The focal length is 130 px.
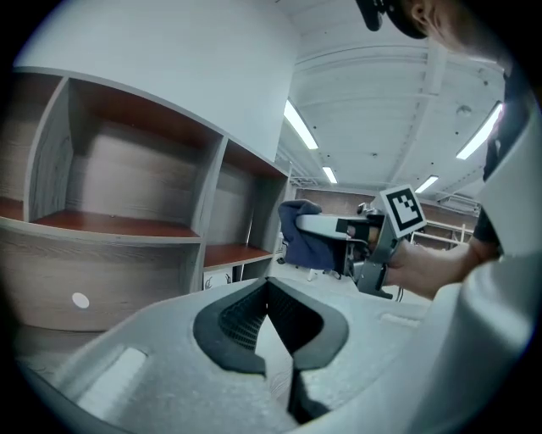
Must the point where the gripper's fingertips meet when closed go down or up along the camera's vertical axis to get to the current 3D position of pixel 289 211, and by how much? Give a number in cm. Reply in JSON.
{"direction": "up", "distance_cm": 5.9}

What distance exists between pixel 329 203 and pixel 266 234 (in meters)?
5.405

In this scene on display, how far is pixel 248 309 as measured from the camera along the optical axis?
0.258 feet

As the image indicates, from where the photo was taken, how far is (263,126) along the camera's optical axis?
48.5cm

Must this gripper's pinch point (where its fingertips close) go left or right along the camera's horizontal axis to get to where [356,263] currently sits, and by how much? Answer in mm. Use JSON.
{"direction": "right", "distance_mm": 116}

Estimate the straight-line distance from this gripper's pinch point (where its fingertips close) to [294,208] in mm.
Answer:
121

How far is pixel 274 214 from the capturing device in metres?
0.442

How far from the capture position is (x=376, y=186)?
3944mm

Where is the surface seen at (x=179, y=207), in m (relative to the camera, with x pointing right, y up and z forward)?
(-0.231, 0.019, 0.292)

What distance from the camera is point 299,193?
6.046 meters

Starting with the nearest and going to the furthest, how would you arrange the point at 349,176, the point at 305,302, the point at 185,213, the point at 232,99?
the point at 305,302
the point at 185,213
the point at 232,99
the point at 349,176

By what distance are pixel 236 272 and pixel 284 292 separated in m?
0.478

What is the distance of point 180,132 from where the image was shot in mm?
214

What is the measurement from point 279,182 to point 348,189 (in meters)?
5.408

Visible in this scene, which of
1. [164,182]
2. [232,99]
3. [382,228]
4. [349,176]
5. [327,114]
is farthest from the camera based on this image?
[349,176]

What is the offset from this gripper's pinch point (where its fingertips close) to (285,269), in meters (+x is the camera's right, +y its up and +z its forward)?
(0.358, -1.154, 2.580)

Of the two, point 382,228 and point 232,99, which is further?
point 232,99

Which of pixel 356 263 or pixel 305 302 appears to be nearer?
pixel 305 302

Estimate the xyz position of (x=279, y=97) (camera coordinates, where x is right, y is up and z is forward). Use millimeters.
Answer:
(56, 614, 528)

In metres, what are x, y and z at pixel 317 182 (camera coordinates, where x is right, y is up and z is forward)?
(2.012, 1.345, 5.111)

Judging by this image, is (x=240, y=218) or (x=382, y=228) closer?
(x=382, y=228)

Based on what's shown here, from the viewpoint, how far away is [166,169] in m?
0.252

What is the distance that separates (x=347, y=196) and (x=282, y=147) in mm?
3490

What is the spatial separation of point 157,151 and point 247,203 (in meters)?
0.334

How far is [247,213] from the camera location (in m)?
0.494

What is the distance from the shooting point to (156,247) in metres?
0.257

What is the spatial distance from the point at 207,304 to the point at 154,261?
12.95 inches
